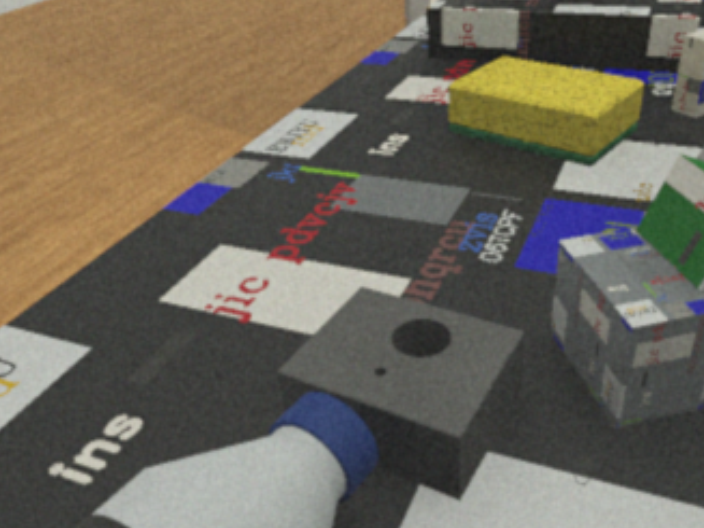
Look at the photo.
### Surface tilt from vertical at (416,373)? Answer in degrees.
90

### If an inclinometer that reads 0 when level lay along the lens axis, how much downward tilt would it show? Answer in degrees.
33

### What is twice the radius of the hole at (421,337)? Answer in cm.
2

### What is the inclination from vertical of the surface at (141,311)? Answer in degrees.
90

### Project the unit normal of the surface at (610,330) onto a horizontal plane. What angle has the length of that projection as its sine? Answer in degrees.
90

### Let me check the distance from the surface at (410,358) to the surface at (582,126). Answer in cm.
23

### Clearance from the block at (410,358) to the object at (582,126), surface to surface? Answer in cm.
19

